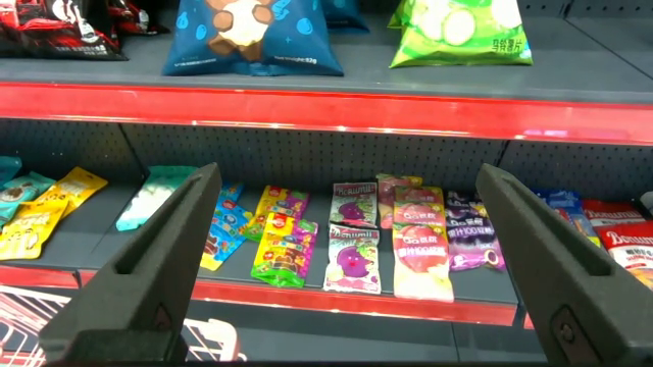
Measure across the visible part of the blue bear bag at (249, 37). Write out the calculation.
True size ≈ 17.2 cm
Endpoints: (174, 37), (328, 37)
Size in the image = 328 - 174 = 154 px
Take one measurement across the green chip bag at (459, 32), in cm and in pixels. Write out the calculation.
True size ≈ 14.0 cm
Endpoints: (403, 34), (524, 31)
Size in the image = sqrt((524 - 403)^2 + (34 - 31)^2) = 121 px
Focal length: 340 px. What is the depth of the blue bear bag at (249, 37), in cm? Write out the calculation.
Distance = focal length * true size / size in the image = 340 * 17.2 / 154 = 38.0 cm
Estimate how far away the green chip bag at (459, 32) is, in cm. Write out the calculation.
Distance = focal length * true size / size in the image = 340 * 14.0 / 121 = 39.3 cm
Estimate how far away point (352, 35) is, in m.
0.505
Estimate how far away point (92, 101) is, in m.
0.405
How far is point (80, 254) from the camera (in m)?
0.799
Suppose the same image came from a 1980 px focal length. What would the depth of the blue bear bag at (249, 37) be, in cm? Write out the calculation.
Distance = focal length * true size / size in the image = 1980 * 17.2 / 154 = 221.1 cm
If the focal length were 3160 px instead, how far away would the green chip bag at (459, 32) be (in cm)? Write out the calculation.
Distance = focal length * true size / size in the image = 3160 * 14.0 / 121 = 365.6 cm
